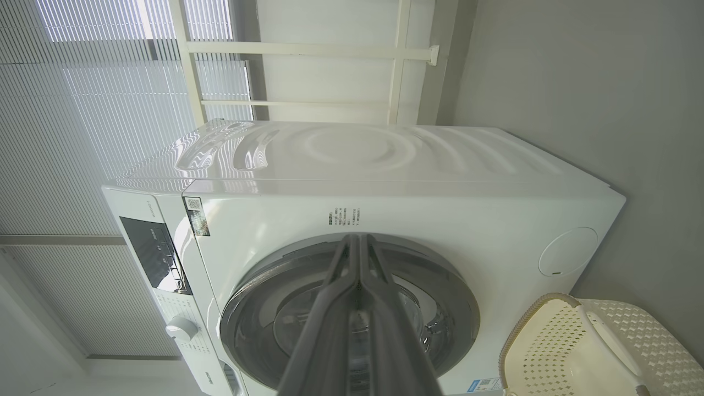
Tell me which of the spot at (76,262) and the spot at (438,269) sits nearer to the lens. The spot at (438,269)
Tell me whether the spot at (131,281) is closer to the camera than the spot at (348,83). No
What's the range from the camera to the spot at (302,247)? 40.8 cm
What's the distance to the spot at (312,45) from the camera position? 101.9 cm
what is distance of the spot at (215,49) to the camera 102.1 cm
